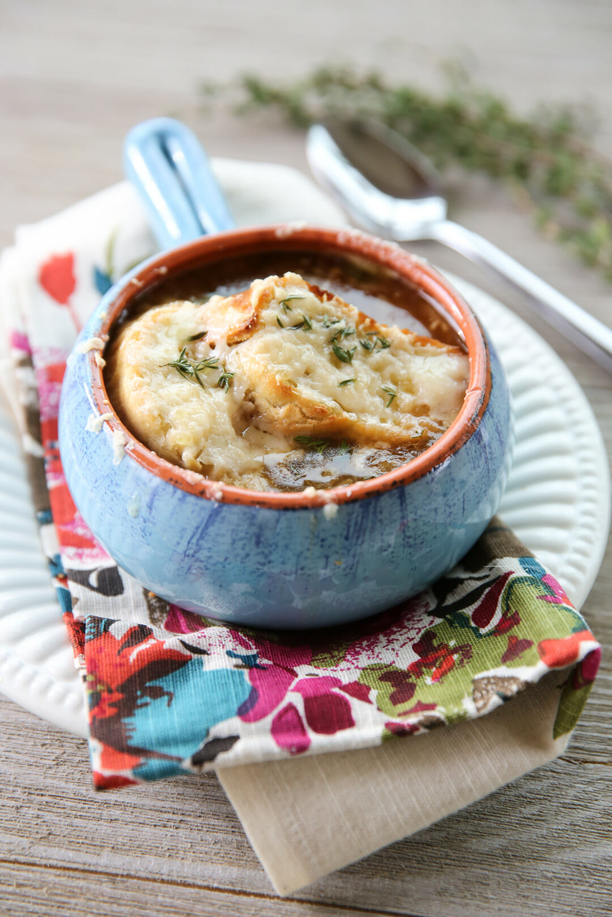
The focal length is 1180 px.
How far back from the lens is the terracotta rim of bowl seen at (328, 245) in mm? 375 mm
Could you estimate how far the toasted bread slice seen at (340, 369) is from the camera in mm? 332 mm
Is the blue ceramic soup crock seen at (276, 526) further back in the scene than the crock handle seen at (174, 181)? Reply YES or NO. NO
800 mm: is pixel (46, 768) farther than that from the camera? Reply YES or NO. NO
